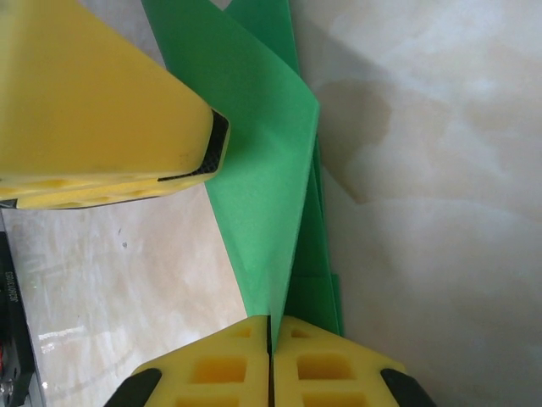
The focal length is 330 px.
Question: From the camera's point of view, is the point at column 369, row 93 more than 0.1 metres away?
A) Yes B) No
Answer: B) No

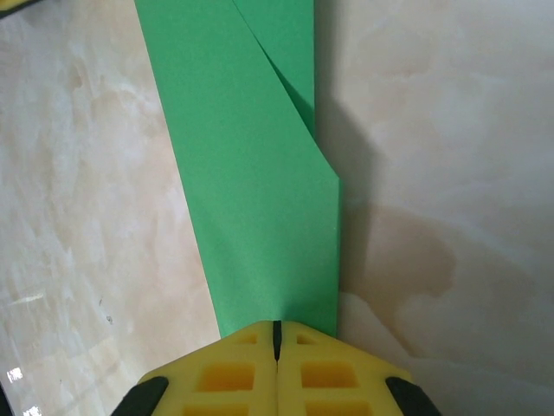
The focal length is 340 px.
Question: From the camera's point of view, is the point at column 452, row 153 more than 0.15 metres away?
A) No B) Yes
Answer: A) No

